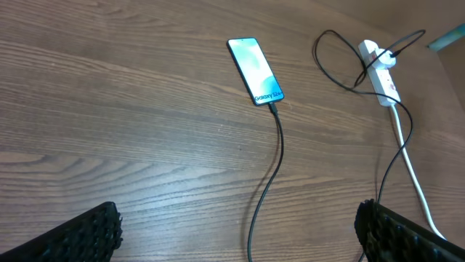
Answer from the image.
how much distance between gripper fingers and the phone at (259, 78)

approx. 418 millimeters

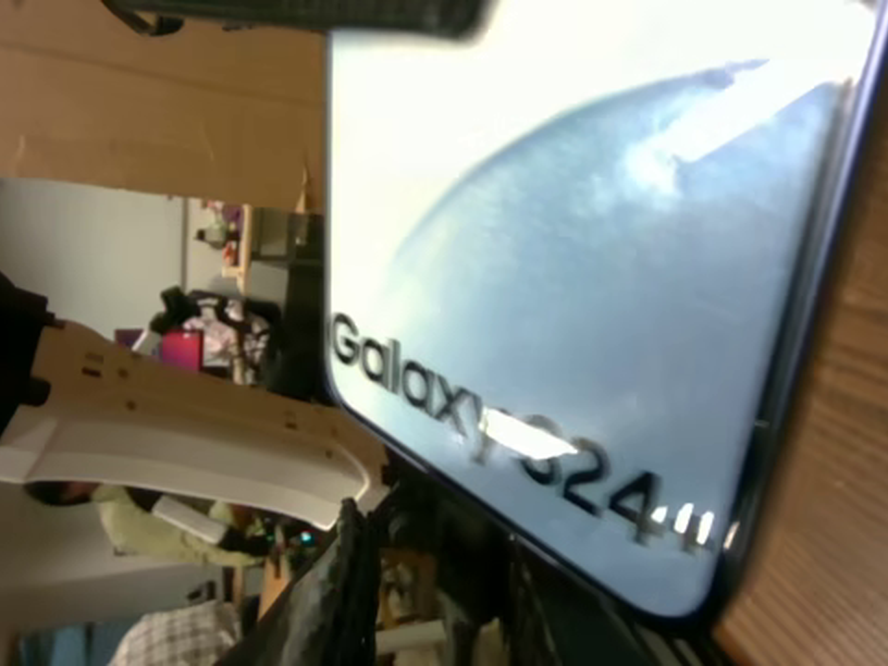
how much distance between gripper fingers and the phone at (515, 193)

approx. 56 millimeters

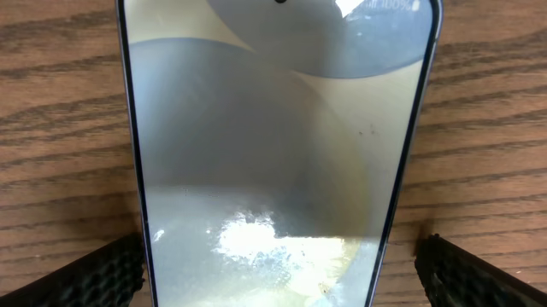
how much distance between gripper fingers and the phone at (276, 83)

approx. 57 millimeters

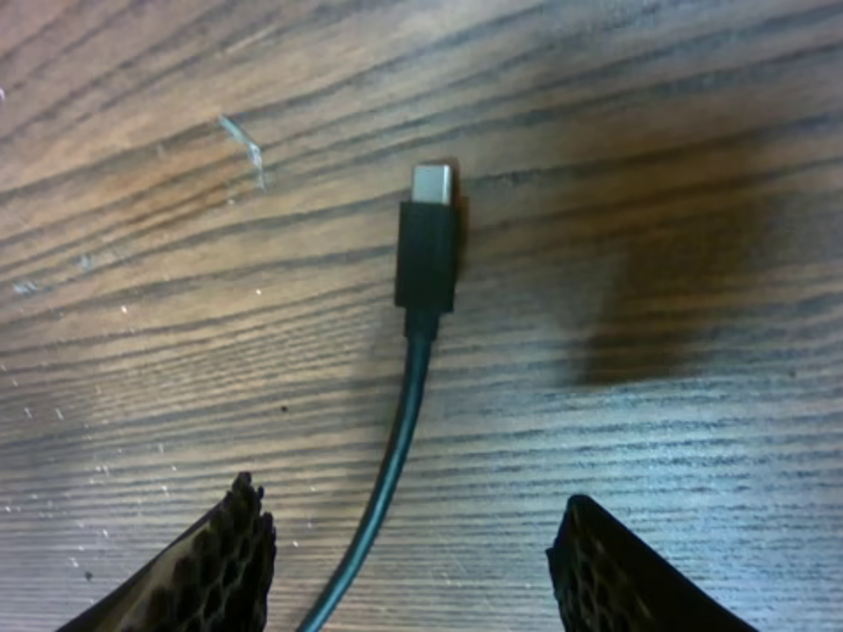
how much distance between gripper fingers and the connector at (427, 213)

approx. 54 millimeters

